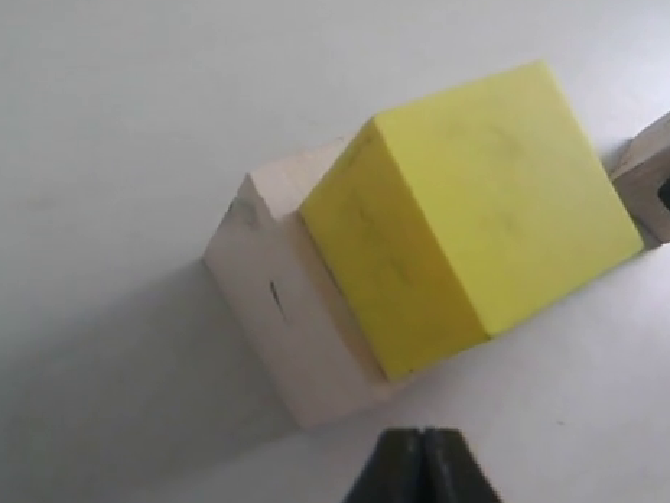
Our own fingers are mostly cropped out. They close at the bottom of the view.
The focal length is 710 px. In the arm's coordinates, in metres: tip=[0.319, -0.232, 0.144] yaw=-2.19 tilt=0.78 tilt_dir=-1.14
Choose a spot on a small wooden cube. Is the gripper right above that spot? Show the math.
Small wooden cube: pixel (267, 266)
Where the gripper would land: (224, 497)
Gap right in the image ≈ -0.004 m
Gap up in the image ≈ 0.071 m
Image right, in the arm's axes = (cos(yaw), sin(yaw)) = (cos(-2.19), sin(-2.19)) = (-0.580, -0.814)
Image up, in the arm's axes = (-sin(yaw), cos(yaw)) = (0.814, -0.580)
Move = gap right × image right + gap up × image up = -0.004 × (-0.580, -0.814) + 0.071 × (0.814, -0.580) = (0.060, -0.038) m
Goal = tip + move = (0.319, -0.232) + (0.060, -0.038) = (0.379, -0.270) m
Length of the move = √(0.060² + (-0.038)²) = 0.071 m
Lined up (within 0.02 m)? 0.071 ≥ 0.02, so no
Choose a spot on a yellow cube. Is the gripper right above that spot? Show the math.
Yellow cube: pixel (470, 208)
Where the gripper would land: (224, 497)
Gap right in the image ≈ 0.024 m
Gap up in the image ≈ 0.065 m
Image right, in the arm's axes = (cos(yaw), sin(yaw)) = (cos(-2.19), sin(-2.19)) = (-0.580, -0.814)
Image up, in the arm's axes = (-sin(yaw), cos(yaw)) = (0.814, -0.580)
Move = gap right × image right + gap up × image up = 0.024 × (-0.580, -0.814) + 0.065 × (0.814, -0.580) = (0.039, -0.057) m
Goal = tip + move = (0.319, -0.232) + (0.039, -0.057) = (0.358, -0.289) m
Length of the move = √(0.039² + (-0.057)²) = 0.069 m
Lined up (within 0.02 m)? 0.069 ≥ 0.02, so no
